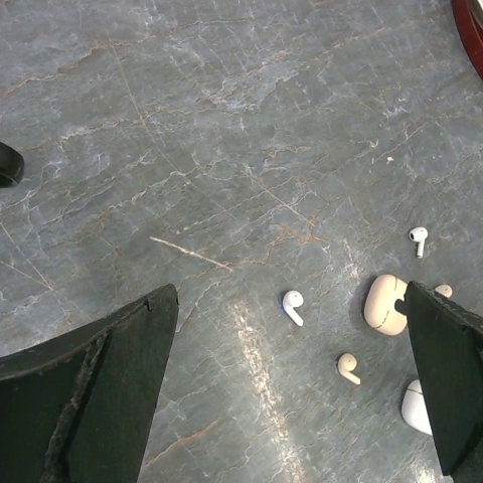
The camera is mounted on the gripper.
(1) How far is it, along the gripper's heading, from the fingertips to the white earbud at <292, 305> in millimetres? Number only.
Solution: 93
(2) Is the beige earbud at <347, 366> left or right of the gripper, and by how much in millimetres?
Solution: 47 right
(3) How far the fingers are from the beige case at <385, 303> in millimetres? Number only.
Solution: 229
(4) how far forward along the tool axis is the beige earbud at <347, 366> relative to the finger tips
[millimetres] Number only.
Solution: 56
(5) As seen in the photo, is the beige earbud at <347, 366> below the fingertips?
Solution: yes
